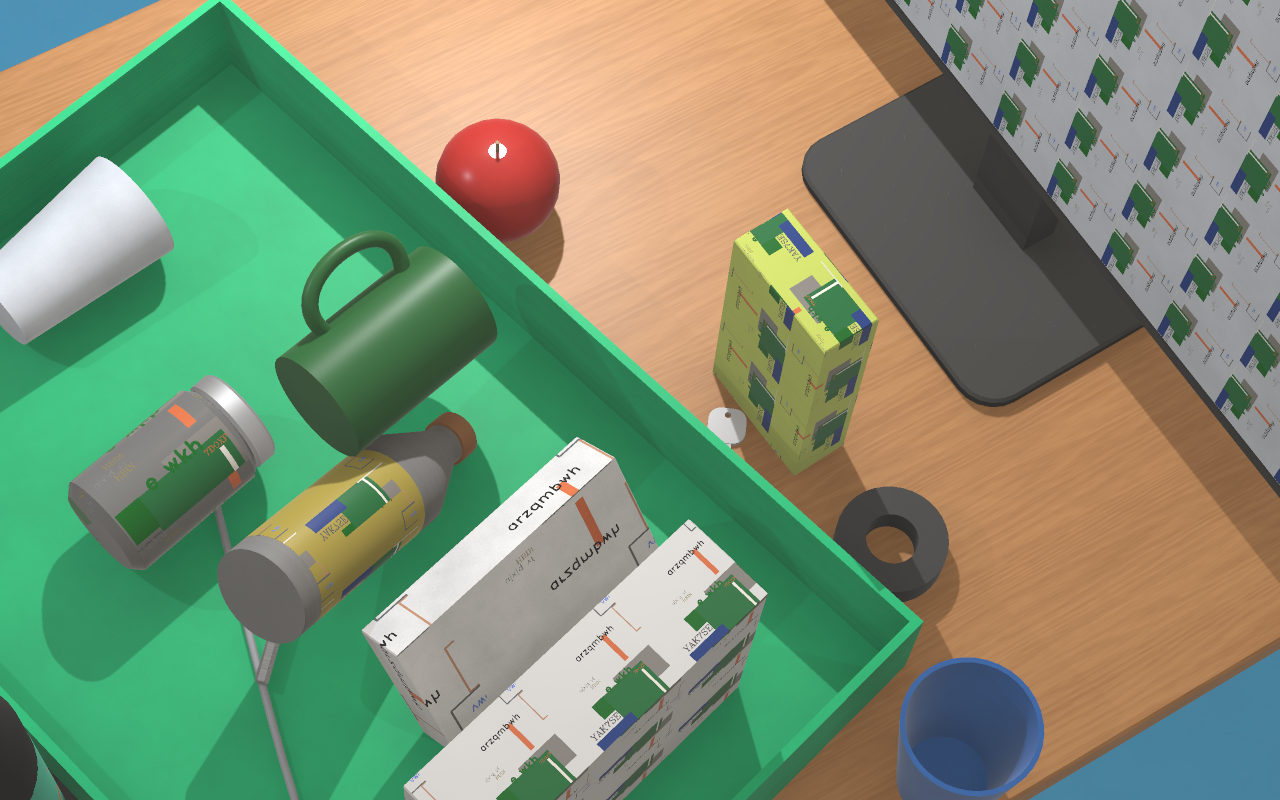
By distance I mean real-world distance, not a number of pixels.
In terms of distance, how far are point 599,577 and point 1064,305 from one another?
0.362 metres

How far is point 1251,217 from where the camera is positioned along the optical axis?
51.66 inches

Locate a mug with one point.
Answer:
(382,342)

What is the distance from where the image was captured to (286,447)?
1.520 meters

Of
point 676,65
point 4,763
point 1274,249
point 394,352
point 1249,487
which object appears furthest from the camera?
point 676,65

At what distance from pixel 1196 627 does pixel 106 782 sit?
653 mm

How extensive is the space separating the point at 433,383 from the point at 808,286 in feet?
0.745

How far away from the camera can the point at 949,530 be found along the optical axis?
152.0 cm

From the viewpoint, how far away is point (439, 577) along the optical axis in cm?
139.8

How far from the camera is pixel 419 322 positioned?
142.8 cm

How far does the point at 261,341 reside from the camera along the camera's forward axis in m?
1.551

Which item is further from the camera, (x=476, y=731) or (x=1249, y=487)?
(x=1249, y=487)

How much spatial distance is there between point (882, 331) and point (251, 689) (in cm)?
45.5

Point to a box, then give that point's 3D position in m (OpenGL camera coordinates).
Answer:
(792, 341), at (0.087, 0.033, -1.411)

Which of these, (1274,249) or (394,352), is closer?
(1274,249)

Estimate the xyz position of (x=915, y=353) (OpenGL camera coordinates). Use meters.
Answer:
(0.175, 0.029, -1.571)

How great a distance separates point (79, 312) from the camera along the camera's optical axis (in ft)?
5.097

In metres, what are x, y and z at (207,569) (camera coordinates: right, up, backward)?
(-0.259, -0.101, -1.483)

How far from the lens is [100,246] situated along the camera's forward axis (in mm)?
1505
